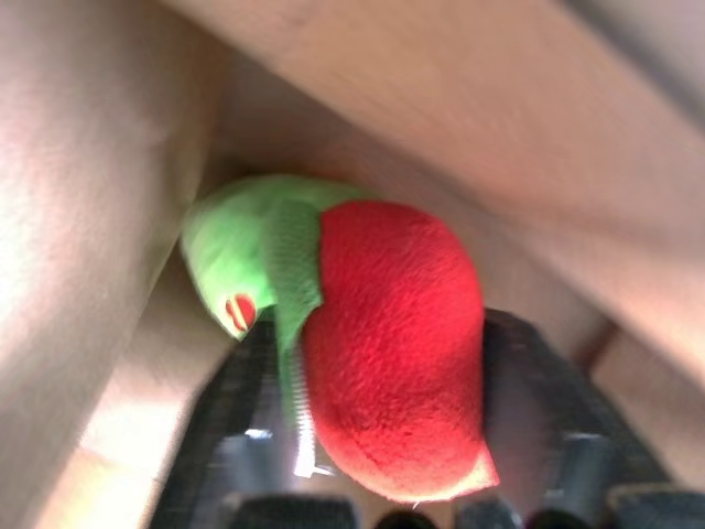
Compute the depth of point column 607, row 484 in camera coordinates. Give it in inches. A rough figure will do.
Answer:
3 inches
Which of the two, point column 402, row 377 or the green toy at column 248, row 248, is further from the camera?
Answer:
the green toy at column 248, row 248
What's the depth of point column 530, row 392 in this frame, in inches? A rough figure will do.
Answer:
3 inches
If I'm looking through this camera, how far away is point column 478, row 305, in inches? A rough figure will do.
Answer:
4 inches
